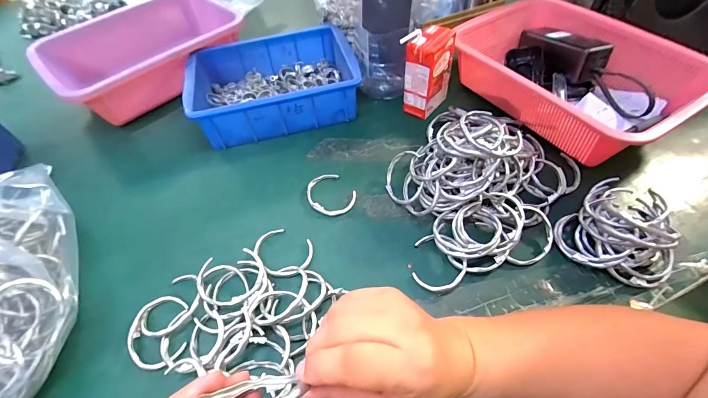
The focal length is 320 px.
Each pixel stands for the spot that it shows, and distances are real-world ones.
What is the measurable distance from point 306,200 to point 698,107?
17.20 inches

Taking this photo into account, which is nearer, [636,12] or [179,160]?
[179,160]

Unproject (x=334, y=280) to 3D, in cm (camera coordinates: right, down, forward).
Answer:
(-2.1, 8.6, 34.7)

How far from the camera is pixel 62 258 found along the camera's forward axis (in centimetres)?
35.5

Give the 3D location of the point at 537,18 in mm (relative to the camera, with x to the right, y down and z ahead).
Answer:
(302, -298, 536)

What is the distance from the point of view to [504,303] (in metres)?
0.32

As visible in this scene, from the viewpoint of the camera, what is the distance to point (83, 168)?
0.46m

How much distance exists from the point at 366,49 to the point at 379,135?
0.423ft

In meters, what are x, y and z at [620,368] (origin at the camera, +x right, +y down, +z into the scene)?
(0.186, 0.118, 0.226)

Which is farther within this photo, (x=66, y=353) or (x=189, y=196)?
(x=189, y=196)

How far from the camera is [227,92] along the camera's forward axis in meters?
0.55

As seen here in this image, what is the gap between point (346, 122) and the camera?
0.50 meters

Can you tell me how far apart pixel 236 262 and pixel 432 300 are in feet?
0.70

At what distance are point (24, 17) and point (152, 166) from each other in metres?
0.62

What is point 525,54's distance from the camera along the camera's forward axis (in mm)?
497

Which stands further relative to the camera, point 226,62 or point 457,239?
point 226,62

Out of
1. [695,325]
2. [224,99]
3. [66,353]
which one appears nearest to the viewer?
[695,325]

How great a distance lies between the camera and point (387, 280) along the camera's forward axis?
0.34 meters

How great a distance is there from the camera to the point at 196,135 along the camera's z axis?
49.8 centimetres

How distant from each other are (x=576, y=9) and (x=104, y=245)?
2.410ft

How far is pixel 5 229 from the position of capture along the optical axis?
348mm

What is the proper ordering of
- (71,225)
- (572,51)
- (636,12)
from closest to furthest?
1. (71,225)
2. (572,51)
3. (636,12)

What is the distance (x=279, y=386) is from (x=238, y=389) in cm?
2.6
